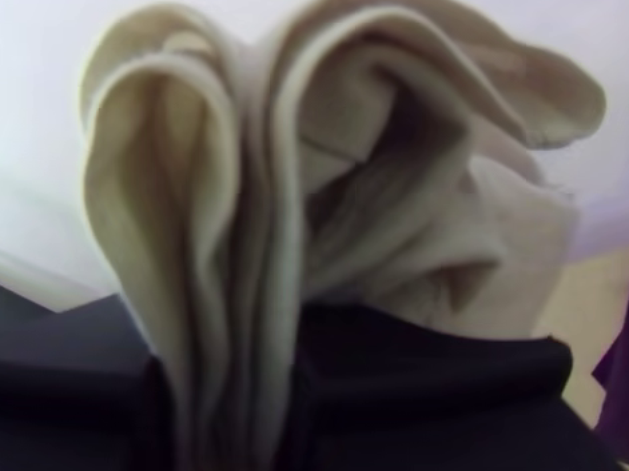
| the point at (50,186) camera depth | 67.2 centimetres |
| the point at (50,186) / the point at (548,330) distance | 74.7 centimetres |
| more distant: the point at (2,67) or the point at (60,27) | the point at (2,67) |
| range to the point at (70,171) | 61.8 centimetres |
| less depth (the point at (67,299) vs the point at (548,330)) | the point at (548,330) |
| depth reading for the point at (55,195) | 70.2 centimetres |
